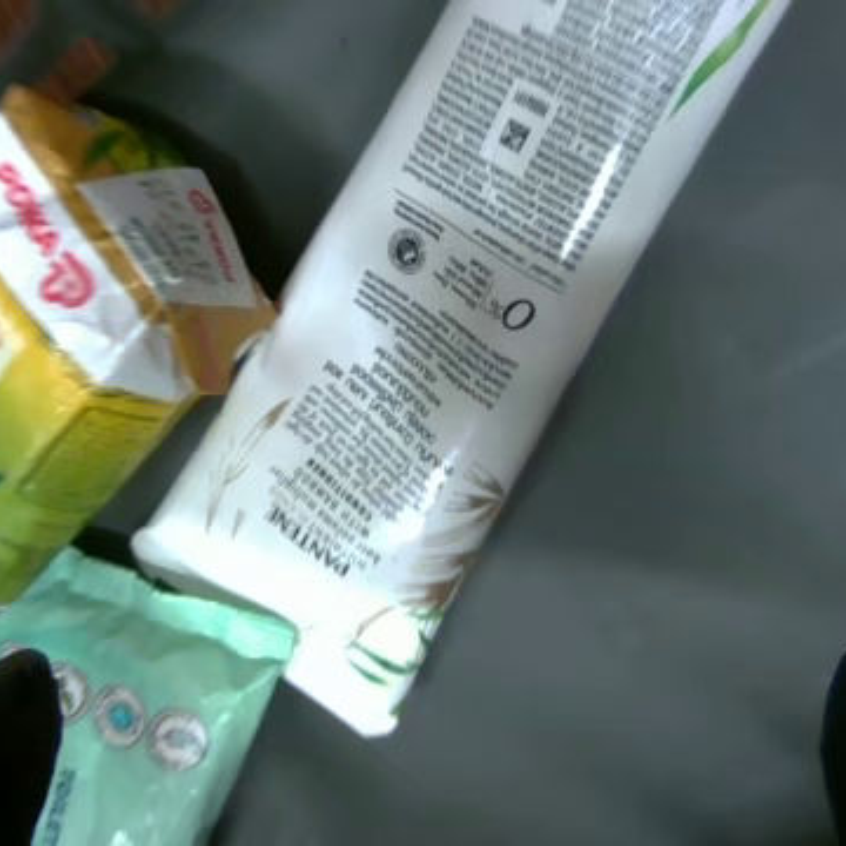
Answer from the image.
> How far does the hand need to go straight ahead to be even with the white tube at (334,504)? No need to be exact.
0.06 m
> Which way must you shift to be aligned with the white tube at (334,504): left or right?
left
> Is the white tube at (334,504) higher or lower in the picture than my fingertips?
higher
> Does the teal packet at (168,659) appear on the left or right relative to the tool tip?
left
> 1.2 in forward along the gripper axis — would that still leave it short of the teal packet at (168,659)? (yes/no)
yes
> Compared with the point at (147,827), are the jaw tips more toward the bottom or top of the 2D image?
top
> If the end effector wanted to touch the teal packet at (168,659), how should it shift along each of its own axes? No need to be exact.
left 0.06 m; down 0.05 m; forward 0.06 m
